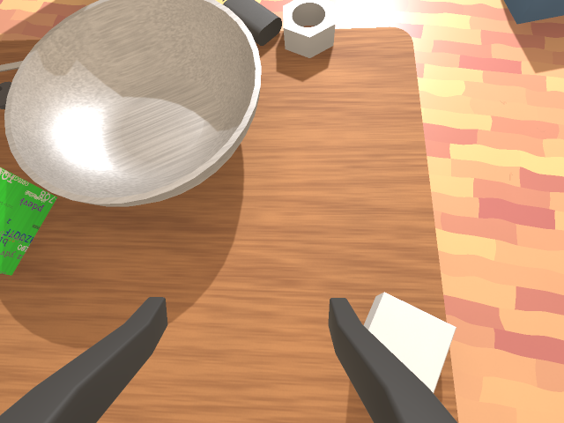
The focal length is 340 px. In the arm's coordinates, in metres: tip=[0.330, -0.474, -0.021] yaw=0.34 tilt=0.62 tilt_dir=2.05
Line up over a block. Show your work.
Block: pixel (411, 336)
Spot straight below the gripper: (262, 316)
Error right in the image ≈ 0.066 m
Error up in the image ≈ -0.008 m
Image right, in the arm's axes = (cos(yaw), sin(yaw)) = (cos(0.34), sin(0.34)) = (0.943, 0.333)
Image up, in the arm's axes = (-sin(yaw), cos(yaw)) = (-0.333, 0.943)
Move = error right × image right + error up × image up = 0.066 × (0.943, 0.333) + (-0.008) × (-0.333, 0.943) = (0.065, 0.014) m
Goal = tip + move = (0.330, -0.474) + (0.065, 0.014) = (0.395, -0.460) m
Length of the move = √(0.065² + 0.014²) = 0.066 m
Lined up before moving (within 0.02 m)? 0.066 ≥ 0.02, so no
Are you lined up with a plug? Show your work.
Plug: pixel (256, 18)
Spot straight below the gripper: (262, 316)
Error right in the image ≈ -0.007 m
Error up in the image ≈ 0.185 m
Image right, in the arm's axes = (cos(yaw), sin(yaw)) = (cos(0.34), sin(0.34)) = (0.943, 0.333)
Image up, in the arm's axes = (-sin(yaw), cos(yaw)) = (-0.333, 0.943)
Move = error right × image right + error up × image up = -0.007 × (0.943, 0.333) + 0.185 × (-0.333, 0.943) = (-0.068, 0.172) m
Goal = tip + move = (0.330, -0.474) + (-0.068, 0.172) = (0.262, -0.302) m
Length of the move = √((-0.068)² + 0.172²) = 0.185 m
Lined up (within 0.02 m)? 0.185 ≥ 0.02, so no
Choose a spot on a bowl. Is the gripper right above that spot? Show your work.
Bowl: pixel (133, 100)
Spot straight below the gripper: (262, 316)
Error right in the image ≈ -0.086 m
Error up in the image ≈ 0.132 m
Image right, in the arm's axes = (cos(yaw), sin(yaw)) = (cos(0.34), sin(0.34)) = (0.943, 0.333)
Image up, in the arm's axes = (-sin(yaw), cos(yaw)) = (-0.333, 0.943)
Move = error right × image right + error up × image up = -0.086 × (0.943, 0.333) + 0.132 × (-0.333, 0.943) = (-0.125, 0.096) m
Goal = tip + move = (0.330, -0.474) + (-0.125, 0.096) = (0.205, -0.378) m
Length of the move = √((-0.125)² + 0.096²) = 0.158 m
Lined up (within 0.02 m)? 0.158 ≥ 0.02, so no
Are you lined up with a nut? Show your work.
Nut: pixel (308, 16)
Spot straight below the gripper: (262, 316)
Error right in the image ≈ 0.028 m
Error up in the image ≈ 0.191 m
Image right, in the arm's axes = (cos(yaw), sin(yaw)) = (cos(0.34), sin(0.34)) = (0.943, 0.333)
Image up, in the arm's axes = (-sin(yaw), cos(yaw)) = (-0.333, 0.943)
Move = error right × image right + error up × image up = 0.028 × (0.943, 0.333) + 0.191 × (-0.333, 0.943) = (-0.037, 0.189) m
Goal = tip + move = (0.330, -0.474) + (-0.037, 0.189) = (0.293, -0.285) m
Length of the move = √((-0.037)² + 0.189²) = 0.193 m
Lined up (within 0.02 m)? 0.193 ≥ 0.02, so no
